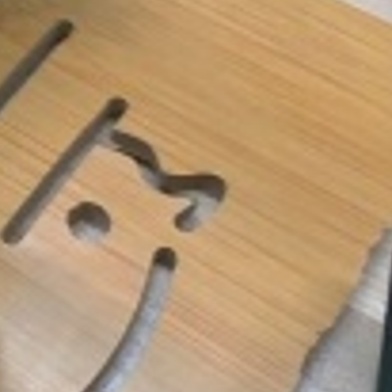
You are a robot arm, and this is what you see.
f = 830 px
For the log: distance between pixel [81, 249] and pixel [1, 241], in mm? 12 millimetres
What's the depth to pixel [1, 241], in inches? 4.6 inches
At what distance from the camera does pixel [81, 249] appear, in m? 0.116 metres
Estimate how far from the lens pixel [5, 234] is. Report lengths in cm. 11.7 centimetres
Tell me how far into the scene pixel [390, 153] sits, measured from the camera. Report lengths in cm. 12.5 centimetres
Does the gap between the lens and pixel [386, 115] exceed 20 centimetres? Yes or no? No
